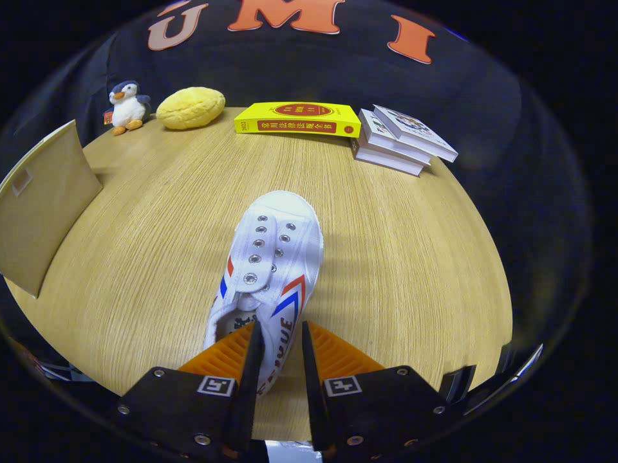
### How far away from the viewer does the yellow book located at x=299, y=119 sit in m? Number only.
0.373

### Of the wooden table located at x=410, y=270 and pixel x=362, y=322, which has the smaller depth?
pixel x=362, y=322

### how far away is the wooden table located at x=410, y=270 from the yellow book located at x=299, y=119
(in m) Number only.
0.369

